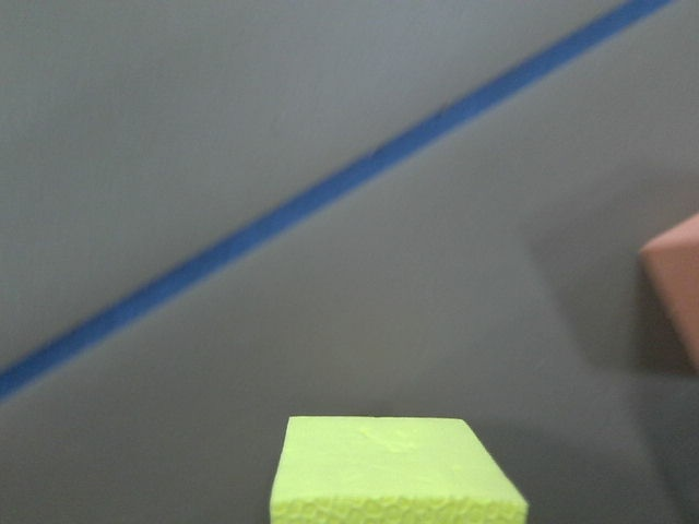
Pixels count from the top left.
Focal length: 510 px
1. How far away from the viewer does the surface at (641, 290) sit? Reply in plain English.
The camera's distance to the surface at (641, 290) comes out to 0.208 m.
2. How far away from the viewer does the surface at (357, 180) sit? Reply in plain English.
The camera's distance to the surface at (357, 180) comes out to 0.209 m.
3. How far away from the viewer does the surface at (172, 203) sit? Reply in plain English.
The camera's distance to the surface at (172, 203) comes out to 0.206 m.
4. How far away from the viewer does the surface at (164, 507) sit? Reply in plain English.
The camera's distance to the surface at (164, 507) comes out to 0.198 m.
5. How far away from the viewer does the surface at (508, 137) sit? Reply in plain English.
The camera's distance to the surface at (508, 137) comes out to 0.212 m.
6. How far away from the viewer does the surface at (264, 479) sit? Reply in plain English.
The camera's distance to the surface at (264, 479) comes out to 0.199 m.
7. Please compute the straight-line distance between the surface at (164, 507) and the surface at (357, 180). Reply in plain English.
The direct distance between the surface at (164, 507) and the surface at (357, 180) works out to 0.150 m.
